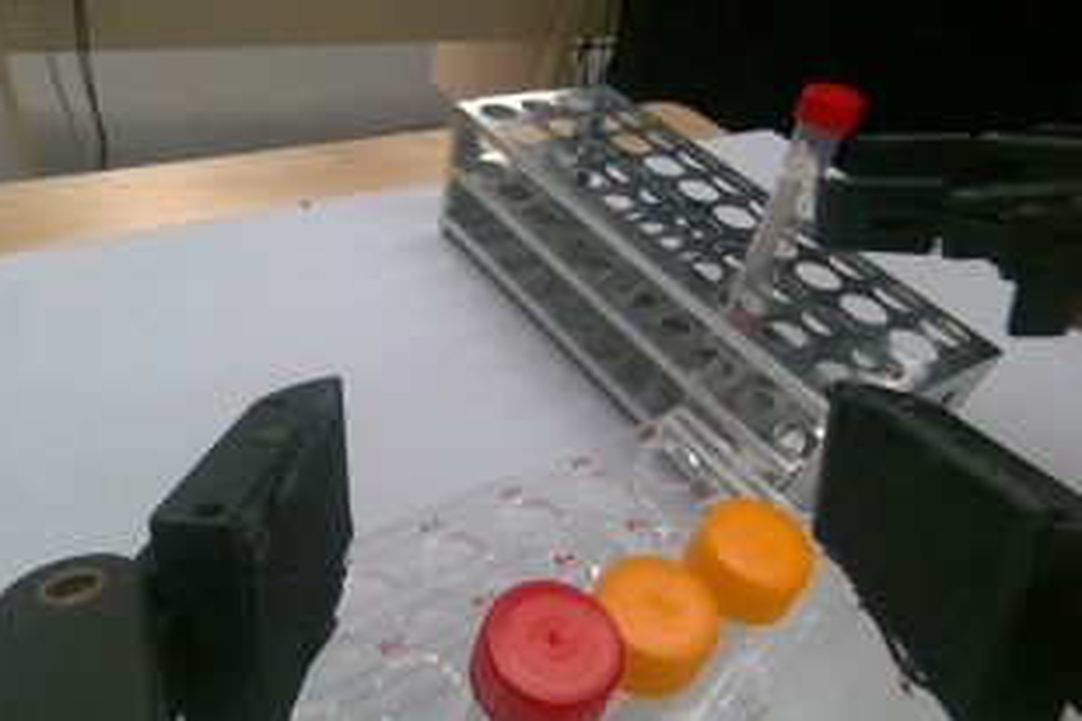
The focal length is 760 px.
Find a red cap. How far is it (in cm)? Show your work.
Location: (548, 652)
Endpoints: (481, 631), (610, 696)
Size in the image = √((610 − 481)² + (696 − 631)²) = 144 px
Physical size ≈ 1.9 cm
Depth = focal length × physical size ÷ size in the image = 760 × 1.9 ÷ 144 = 10.0 cm
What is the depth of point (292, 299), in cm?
35.5
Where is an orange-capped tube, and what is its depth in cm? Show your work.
Location: (751, 554)
Endpoints: (704, 513), (791, 600)
Size in the image = √((791 − 704)² + (600 − 513)²) = 123 px
Physical size ≈ 2.0 cm
Depth = focal length × physical size ÷ size in the image = 760 × 2.0 ÷ 123 = 12.4 cm
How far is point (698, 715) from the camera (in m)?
0.167
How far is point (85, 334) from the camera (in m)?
0.315
